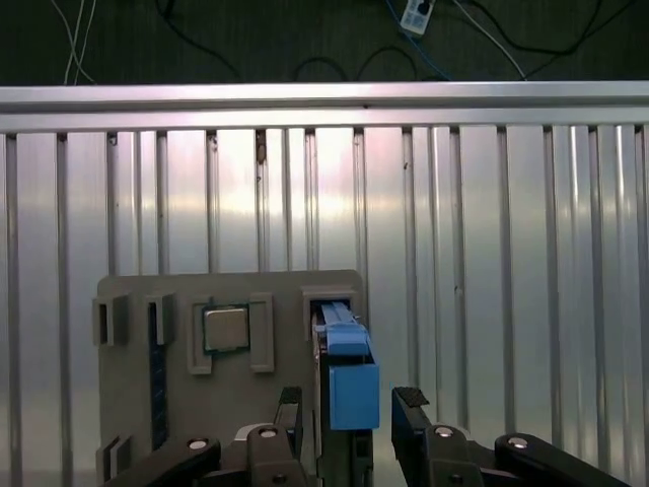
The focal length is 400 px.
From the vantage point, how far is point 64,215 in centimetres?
32.3

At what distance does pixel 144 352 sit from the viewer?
311 mm

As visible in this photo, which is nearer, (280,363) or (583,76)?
(280,363)

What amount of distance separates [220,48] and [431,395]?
1157mm

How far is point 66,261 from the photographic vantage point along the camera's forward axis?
0.322 meters

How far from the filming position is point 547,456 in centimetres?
10.5

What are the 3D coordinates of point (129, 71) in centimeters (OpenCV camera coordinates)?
(-56.3, -51.7, 115.6)

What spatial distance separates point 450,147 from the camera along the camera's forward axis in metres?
0.335

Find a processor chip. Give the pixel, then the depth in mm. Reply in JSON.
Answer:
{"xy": [225, 329], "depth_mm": 305}

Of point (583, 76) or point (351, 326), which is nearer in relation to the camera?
point (351, 326)

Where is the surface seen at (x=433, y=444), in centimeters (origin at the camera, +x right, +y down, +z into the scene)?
(3.0, 5.2, 10.7)

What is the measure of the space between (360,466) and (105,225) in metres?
0.267

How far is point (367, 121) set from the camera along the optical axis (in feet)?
1.076

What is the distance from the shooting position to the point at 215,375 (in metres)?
0.312

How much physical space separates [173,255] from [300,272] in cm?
10.3

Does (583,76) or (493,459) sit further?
(583,76)

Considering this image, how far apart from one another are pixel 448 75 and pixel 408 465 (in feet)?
4.120

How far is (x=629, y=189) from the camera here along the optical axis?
0.335m
